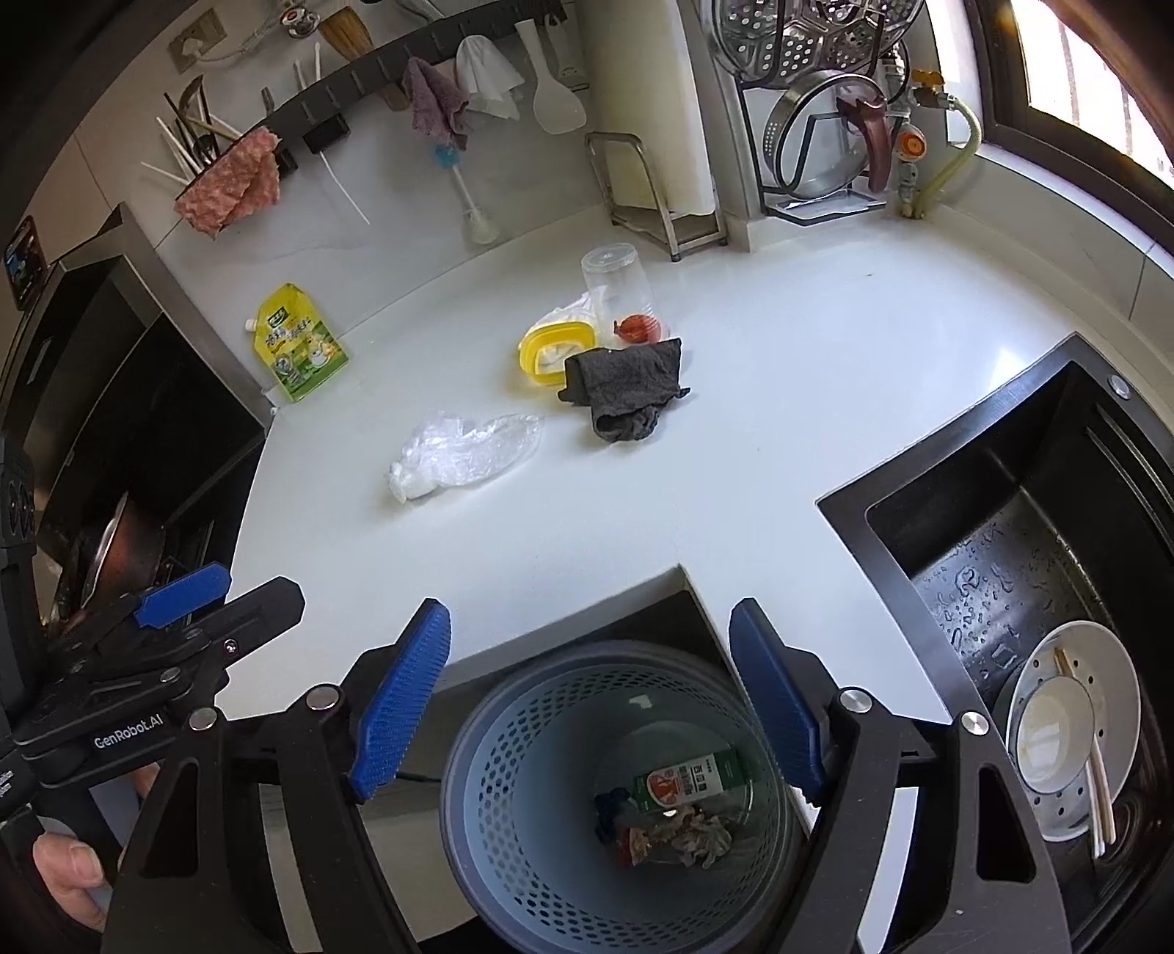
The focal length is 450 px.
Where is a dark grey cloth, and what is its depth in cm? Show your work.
Location: (625, 389)
Endpoints: (563, 401), (679, 386)
Size in the image = √((679 - 563)² + (401 - 386)²) = 117 px
True size ≈ 9.7 cm
Distance from the camera = focal length · true size / size in the image = 450 · 9.7 / 117 = 37.3 cm
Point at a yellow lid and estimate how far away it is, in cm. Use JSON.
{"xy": [564, 332], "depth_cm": 42.5}
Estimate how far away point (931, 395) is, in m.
0.274
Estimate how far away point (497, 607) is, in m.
0.290
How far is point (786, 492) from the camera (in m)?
0.272
